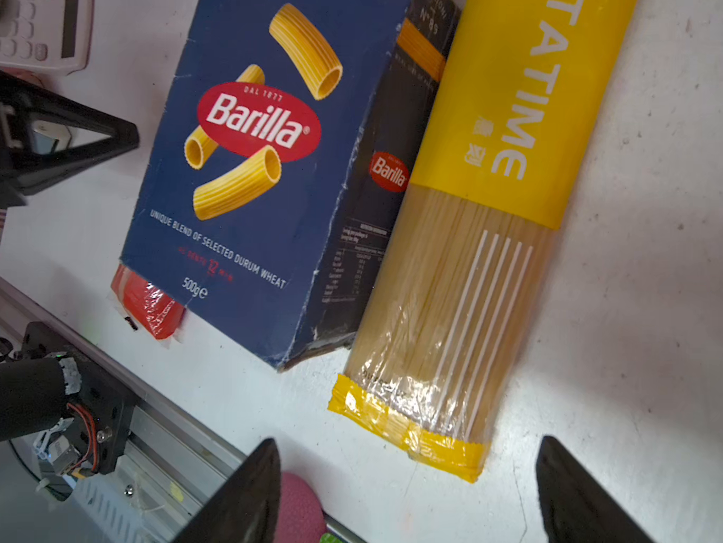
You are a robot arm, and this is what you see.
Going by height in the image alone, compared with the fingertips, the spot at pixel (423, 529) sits lower.
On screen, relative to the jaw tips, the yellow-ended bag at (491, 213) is higher.
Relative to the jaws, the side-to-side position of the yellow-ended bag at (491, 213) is 0.05m to the right.
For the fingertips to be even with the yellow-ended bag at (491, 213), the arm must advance 0.10m.
